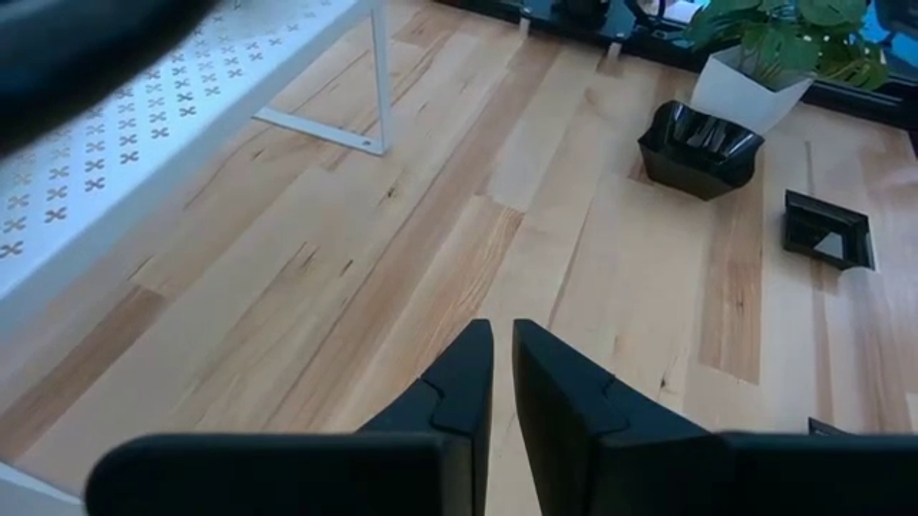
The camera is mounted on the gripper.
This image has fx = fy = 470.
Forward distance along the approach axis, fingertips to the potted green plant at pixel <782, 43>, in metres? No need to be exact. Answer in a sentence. In the pointing direction, the distance still to close between the jaws and the potted green plant at pixel <782, 43> is 0.29 m.
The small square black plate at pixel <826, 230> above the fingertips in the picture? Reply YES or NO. YES.
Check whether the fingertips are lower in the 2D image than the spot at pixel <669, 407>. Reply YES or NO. NO.
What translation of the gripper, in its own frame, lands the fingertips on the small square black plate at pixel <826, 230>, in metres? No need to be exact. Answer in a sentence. In the gripper's frame, the offset from the fingertips to the small square black plate at pixel <826, 230> is 0.28 m right, 0.04 m down and 0.25 m forward.
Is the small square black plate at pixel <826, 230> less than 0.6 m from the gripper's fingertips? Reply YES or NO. YES
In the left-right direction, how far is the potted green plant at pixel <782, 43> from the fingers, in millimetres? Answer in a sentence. The lateral offset of the potted green plant at pixel <782, 43> from the gripper fingertips is 235 mm right.
